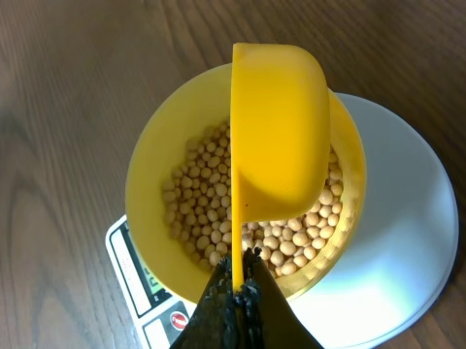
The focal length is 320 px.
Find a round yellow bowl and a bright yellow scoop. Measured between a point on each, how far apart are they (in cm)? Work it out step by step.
Round yellow bowl: at (193, 110), depth ≈ 18.1 cm
Bright yellow scoop: at (280, 96), depth ≈ 10.0 cm
Difference across the image ≈ 3.9 cm
Depth difference = 18.1 - 10.0 = 8.1 cm
Straight-line distance = √(difference across the image² + depth difference²) = √(3.9² + 8.1²) = 9.0 cm
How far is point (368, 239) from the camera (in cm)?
15.6
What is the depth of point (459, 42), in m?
0.20
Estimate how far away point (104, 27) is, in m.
0.34
